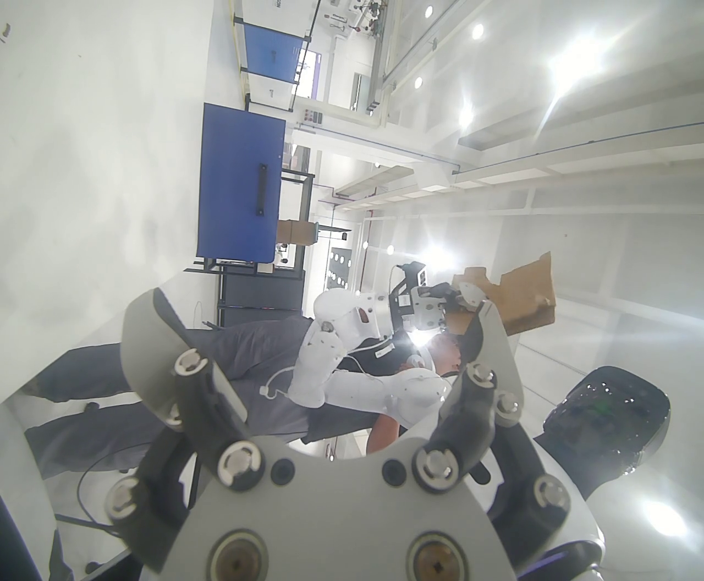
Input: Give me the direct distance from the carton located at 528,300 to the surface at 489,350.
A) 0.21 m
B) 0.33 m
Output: B
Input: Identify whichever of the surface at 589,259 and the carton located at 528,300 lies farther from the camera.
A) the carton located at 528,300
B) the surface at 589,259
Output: B
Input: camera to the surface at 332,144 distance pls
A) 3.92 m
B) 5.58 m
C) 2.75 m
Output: B
